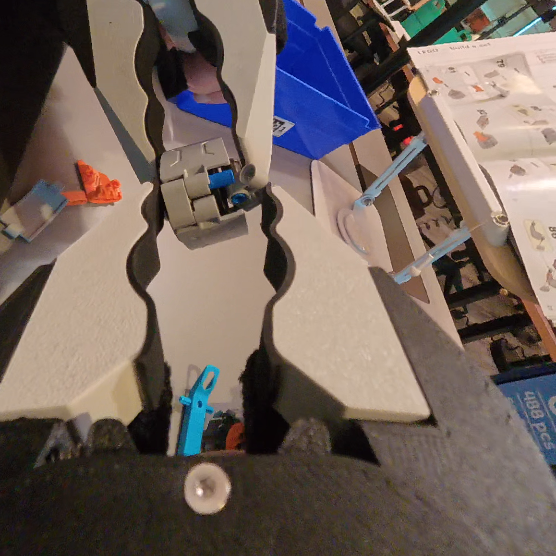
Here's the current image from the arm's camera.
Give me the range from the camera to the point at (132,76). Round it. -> 14 centimetres
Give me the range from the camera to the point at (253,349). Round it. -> 35 centimetres
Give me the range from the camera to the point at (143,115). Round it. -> 14 centimetres
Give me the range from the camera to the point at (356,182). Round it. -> 68 centimetres
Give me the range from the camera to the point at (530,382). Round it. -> 37 centimetres
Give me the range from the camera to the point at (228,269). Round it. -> 36 centimetres
